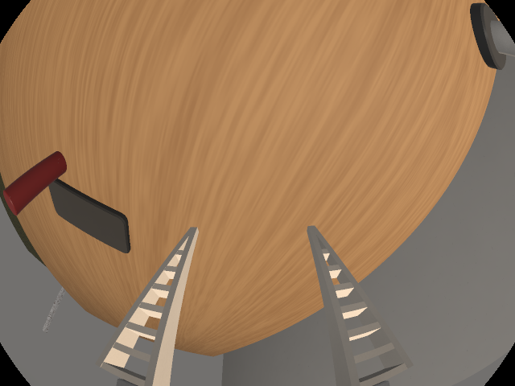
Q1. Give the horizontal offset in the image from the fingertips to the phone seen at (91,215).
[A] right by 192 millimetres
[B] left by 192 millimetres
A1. B

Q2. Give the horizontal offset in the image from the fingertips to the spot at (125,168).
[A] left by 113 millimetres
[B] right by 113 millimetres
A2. A

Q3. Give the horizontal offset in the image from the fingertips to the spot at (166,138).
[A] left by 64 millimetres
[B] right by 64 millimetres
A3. A

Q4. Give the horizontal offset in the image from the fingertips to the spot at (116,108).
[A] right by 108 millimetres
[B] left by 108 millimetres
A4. B

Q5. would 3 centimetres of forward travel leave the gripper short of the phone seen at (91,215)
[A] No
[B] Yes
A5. B

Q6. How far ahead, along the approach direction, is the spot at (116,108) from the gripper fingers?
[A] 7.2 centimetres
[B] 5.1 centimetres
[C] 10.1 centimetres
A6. B

